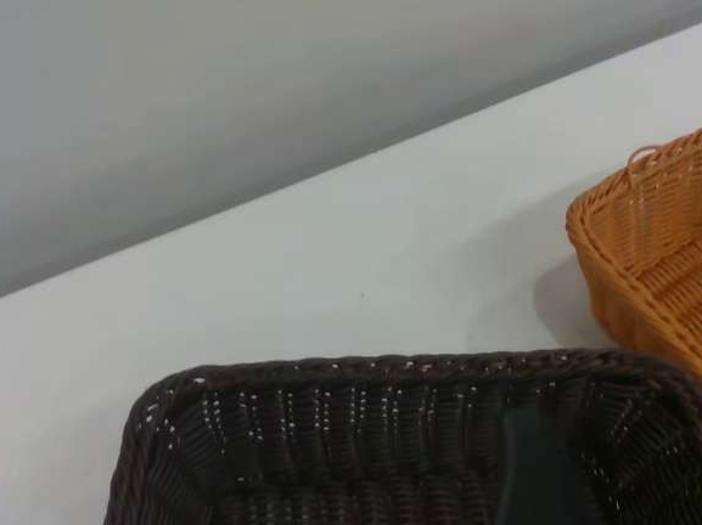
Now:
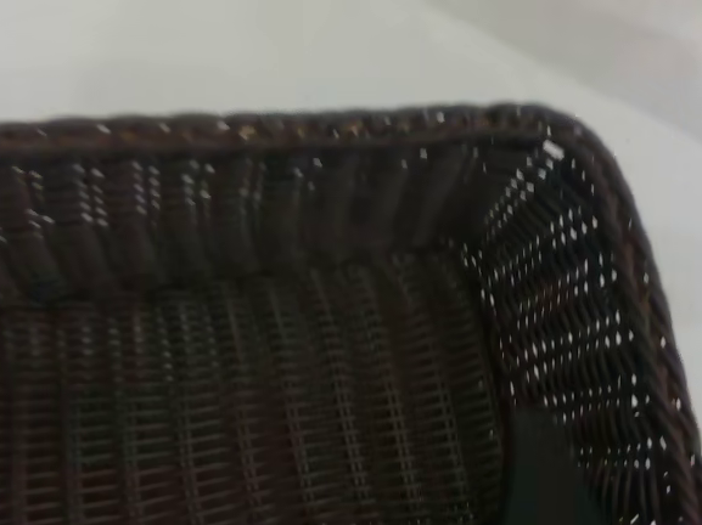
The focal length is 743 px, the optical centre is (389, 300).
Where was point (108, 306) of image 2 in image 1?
[321, 492]
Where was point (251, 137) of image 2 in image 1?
[428, 371]
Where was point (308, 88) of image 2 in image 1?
[473, 333]
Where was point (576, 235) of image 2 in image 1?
[678, 452]
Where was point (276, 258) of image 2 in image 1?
[443, 460]
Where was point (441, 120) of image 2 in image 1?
[563, 360]
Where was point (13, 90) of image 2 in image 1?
[269, 337]
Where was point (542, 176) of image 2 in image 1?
[648, 405]
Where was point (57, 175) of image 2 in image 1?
[303, 396]
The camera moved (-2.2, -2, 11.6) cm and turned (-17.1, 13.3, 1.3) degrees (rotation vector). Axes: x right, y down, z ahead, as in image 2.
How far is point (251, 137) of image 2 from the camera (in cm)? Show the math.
In image 1: (428, 371)
Lens distortion: small
Without the rotation = (428, 371) rotated by (17.1, -13.3, -1.3) degrees = (251, 146)
Shift in y = 146 - 137 = 9 px, too small to triangulate
Estimated depth ~ 27.1 cm
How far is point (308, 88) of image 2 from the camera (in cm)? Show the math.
In image 1: (473, 333)
Lens distortion: small
Without the rotation = (473, 333) rotated by (17.1, -13.3, -1.3) degrees = (296, 106)
Shift in y = 106 - 88 = 18 px
Pixels from centre = 106 - 300 = -194 px
Depth = (focal length * move down - pixels from centre * move ahead) / shift = (743 * (-2) - (-194) * 11.6) / 18 = (-1486 - (-2250.4)) / 18 = 764.4 / 18 = 42.5 cm
